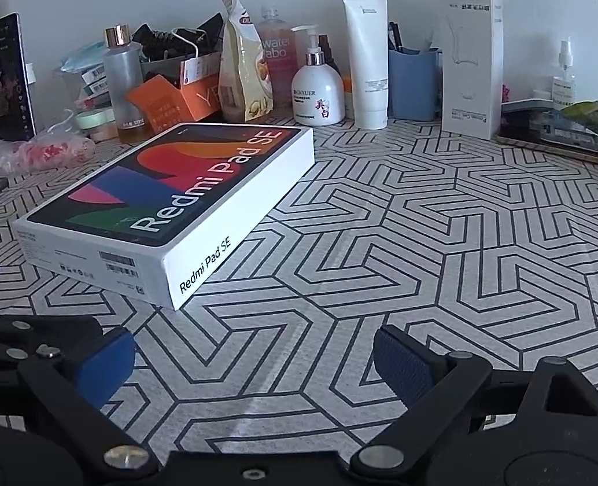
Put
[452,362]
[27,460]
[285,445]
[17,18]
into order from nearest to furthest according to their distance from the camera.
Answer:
[27,460]
[452,362]
[285,445]
[17,18]

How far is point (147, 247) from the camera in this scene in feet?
0.859

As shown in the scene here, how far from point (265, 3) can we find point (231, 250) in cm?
52.9

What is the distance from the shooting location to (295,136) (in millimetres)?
435

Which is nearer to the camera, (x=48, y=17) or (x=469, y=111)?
(x=469, y=111)

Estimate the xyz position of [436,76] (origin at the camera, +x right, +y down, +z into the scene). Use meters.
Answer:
(0.203, -0.236, 0.566)

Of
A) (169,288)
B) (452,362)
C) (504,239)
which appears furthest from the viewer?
(504,239)

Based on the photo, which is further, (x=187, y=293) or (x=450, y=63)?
(x=450, y=63)

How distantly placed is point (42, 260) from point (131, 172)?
12.1 centimetres

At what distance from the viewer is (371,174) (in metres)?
0.442

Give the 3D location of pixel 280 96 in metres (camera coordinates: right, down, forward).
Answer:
(-0.027, -0.232, 0.661)

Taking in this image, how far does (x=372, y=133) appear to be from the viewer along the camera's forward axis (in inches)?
22.25

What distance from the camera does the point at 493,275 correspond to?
11.09 inches

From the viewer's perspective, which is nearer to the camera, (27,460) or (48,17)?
(27,460)

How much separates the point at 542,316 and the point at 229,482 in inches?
9.90

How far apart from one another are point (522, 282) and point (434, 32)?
1.533ft

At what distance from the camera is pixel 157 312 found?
272 mm

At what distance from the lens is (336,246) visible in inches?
12.94

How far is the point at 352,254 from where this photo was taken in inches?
12.48

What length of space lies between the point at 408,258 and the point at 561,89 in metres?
0.442

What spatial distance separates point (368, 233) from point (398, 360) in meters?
0.230

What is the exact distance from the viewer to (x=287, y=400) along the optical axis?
0.678 feet

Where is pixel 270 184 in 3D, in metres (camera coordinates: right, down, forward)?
(-0.024, -0.052, 0.379)
